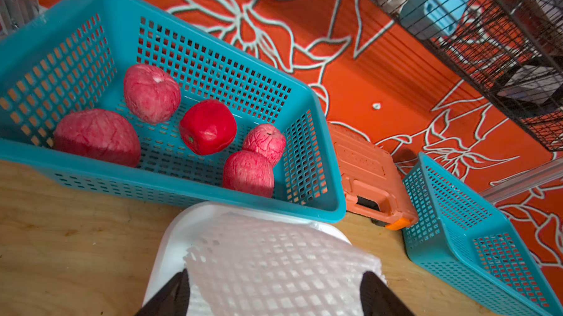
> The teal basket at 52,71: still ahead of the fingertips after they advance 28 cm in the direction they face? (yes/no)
No
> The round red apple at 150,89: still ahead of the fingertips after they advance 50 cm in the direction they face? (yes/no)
No
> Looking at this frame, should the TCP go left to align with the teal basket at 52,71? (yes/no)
Yes
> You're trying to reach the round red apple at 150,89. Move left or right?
left
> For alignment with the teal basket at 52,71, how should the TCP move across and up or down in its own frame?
21.8 cm left; 7.0 cm up
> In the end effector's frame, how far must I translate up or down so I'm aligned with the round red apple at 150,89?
4.5 cm up
